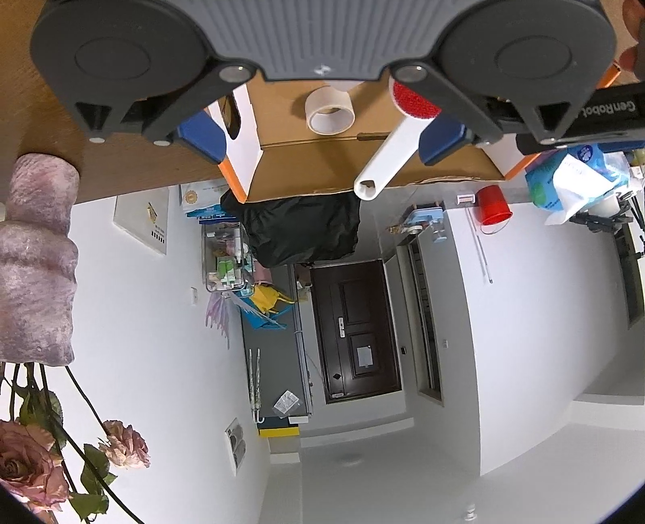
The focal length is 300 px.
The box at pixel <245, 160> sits 0.28 metres from the camera.
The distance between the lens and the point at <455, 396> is 2.50 metres.
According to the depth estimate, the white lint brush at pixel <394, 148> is 0.25 metres from the camera.
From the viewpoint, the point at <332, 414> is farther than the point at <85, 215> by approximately 3.25 metres.
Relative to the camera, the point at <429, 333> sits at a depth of 3.36 metres.
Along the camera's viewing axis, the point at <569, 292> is 2.33 metres out.
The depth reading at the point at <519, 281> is 2.37 metres.
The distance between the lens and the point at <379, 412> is 3.90 metres.
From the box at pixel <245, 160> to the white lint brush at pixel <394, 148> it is 0.14 metres.
